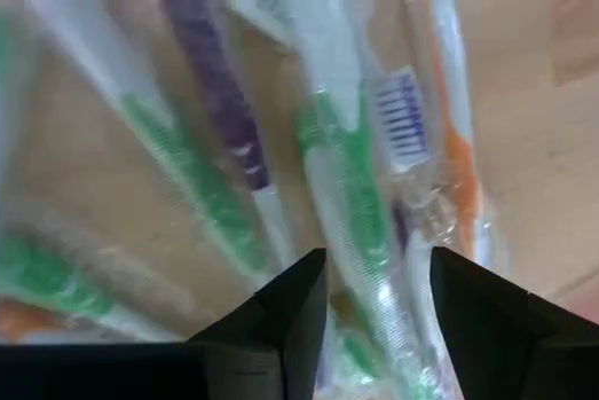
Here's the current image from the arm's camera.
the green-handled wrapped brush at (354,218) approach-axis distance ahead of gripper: 2 cm
